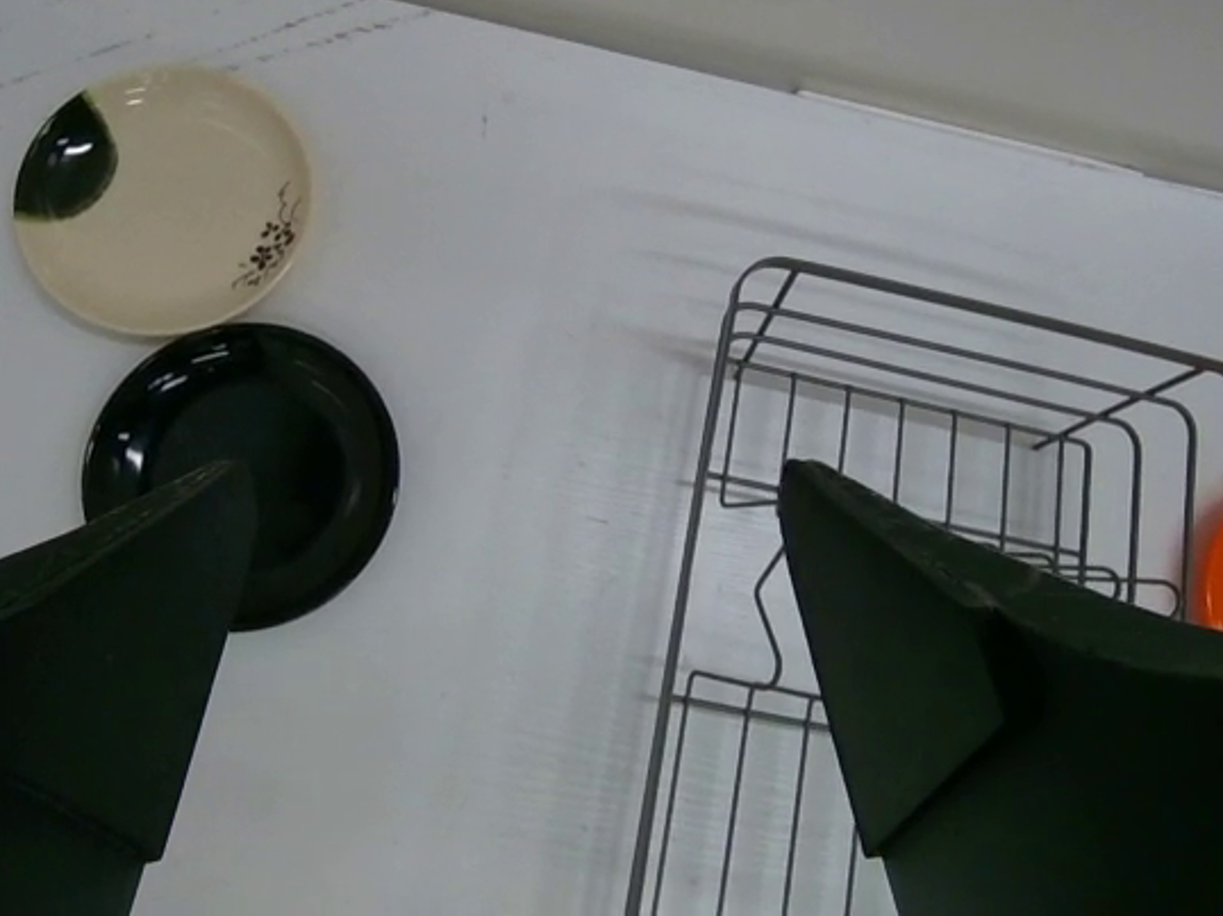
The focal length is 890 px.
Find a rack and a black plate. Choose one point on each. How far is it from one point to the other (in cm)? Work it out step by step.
Rack: at (1062, 444), depth ~ 49.4 cm
Black plate: at (269, 398), depth ~ 44.5 cm
Gap across the image ~ 42.9 cm
Depth gap = 49.4 - 44.5 = 4.9 cm
Distance = sqrt(gap across the image**2 + depth gap**2) = sqrt(42.9**2 + 4.9**2) = 43.2 cm
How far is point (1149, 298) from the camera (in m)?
0.526
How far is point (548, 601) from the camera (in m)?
0.446
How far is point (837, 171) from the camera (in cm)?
52.4
